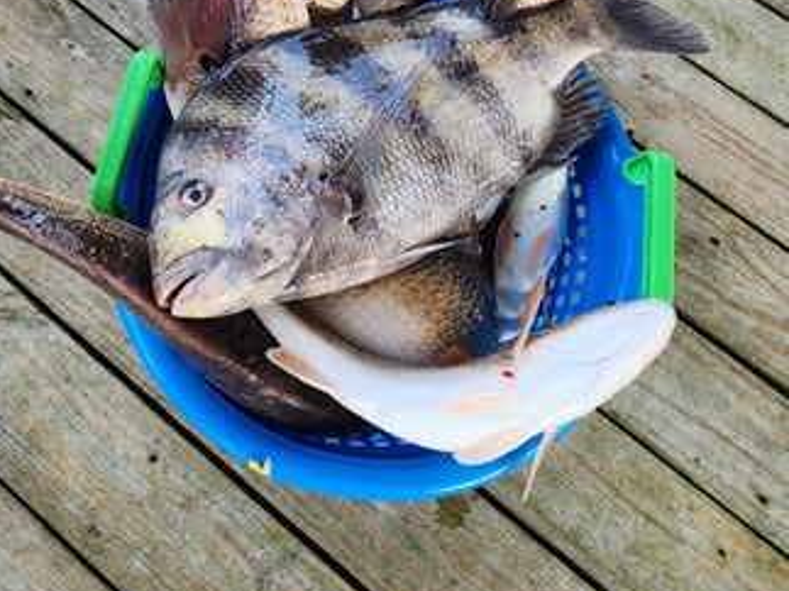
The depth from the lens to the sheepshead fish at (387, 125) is 127 cm.
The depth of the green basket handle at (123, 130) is 132 cm.
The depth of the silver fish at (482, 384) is 119 cm.
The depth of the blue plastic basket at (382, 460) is 122 cm.
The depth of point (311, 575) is 145 cm.
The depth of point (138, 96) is 132 cm.
